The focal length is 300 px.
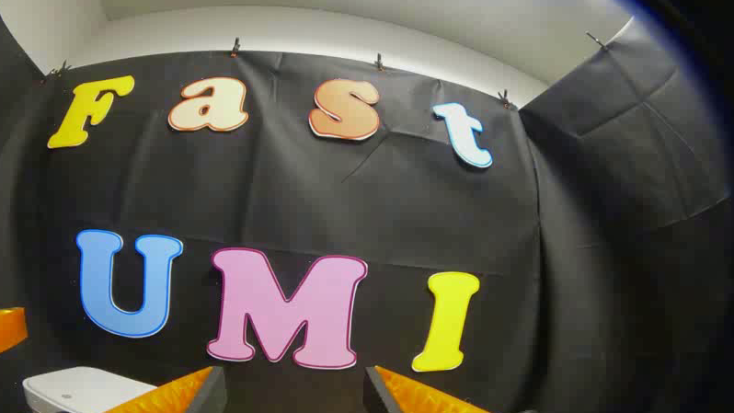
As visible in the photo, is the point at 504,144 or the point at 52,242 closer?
the point at 52,242

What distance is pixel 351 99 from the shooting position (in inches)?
32.63

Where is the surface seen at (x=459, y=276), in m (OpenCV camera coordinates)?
(0.248, 0.191, 0.713)

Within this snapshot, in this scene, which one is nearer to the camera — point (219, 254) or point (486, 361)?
point (219, 254)

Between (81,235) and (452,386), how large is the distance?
1.102 meters

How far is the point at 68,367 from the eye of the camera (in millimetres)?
339

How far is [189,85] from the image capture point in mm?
697

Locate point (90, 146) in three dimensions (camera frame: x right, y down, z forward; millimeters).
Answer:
(-752, -240, 539)

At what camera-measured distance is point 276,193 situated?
2.188 ft

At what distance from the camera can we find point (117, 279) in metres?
0.500

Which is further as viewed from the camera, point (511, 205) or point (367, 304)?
point (511, 205)

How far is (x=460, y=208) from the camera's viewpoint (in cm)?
78.4

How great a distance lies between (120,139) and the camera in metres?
0.576

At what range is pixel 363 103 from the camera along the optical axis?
83.4 cm

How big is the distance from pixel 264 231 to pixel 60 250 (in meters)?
0.589

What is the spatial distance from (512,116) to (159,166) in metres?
1.227

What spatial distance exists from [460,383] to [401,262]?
1.413 feet
